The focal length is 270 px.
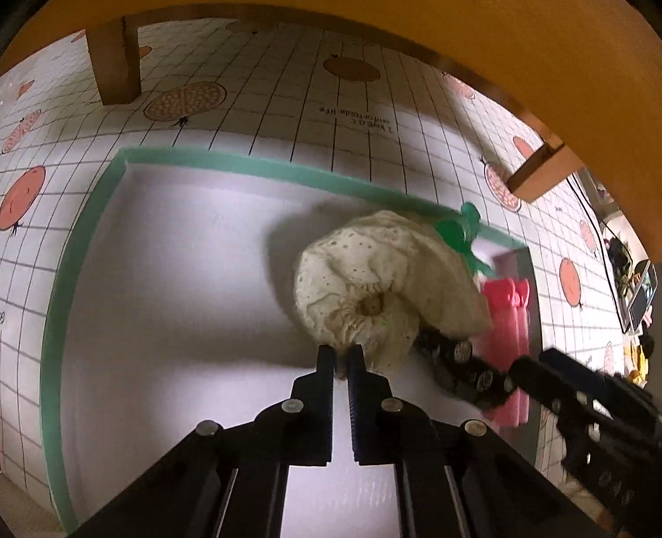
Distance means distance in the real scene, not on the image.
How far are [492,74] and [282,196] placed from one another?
13.6 cm

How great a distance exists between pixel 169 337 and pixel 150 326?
13mm

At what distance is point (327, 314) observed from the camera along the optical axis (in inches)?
4.81

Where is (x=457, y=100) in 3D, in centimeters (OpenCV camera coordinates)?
(18.1, -24.8, 30.9)

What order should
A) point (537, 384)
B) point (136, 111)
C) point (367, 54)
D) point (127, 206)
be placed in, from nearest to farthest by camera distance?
point (537, 384)
point (127, 206)
point (136, 111)
point (367, 54)

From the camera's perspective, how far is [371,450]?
0.208 feet

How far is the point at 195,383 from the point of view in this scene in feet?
0.37

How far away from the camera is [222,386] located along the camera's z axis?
11.5cm

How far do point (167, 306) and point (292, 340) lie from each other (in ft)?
0.22

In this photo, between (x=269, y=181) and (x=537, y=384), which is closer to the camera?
(x=537, y=384)

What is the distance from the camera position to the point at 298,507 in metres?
0.10

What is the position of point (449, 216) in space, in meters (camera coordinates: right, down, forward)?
(0.075, -0.034, 0.161)

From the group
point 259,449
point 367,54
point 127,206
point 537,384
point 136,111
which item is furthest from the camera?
point 367,54

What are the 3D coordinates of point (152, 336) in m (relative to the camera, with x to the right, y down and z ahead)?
(-0.091, 0.033, 0.113)

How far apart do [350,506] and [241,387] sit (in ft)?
0.30

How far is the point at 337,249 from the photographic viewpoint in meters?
0.12

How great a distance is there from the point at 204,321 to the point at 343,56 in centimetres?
34.4

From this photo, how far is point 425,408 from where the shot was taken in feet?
0.45

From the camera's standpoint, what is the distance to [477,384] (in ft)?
0.40

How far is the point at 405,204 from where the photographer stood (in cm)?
16.1

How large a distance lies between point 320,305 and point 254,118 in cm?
16.1

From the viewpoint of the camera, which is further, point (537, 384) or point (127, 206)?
point (127, 206)

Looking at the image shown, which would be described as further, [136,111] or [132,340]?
[136,111]
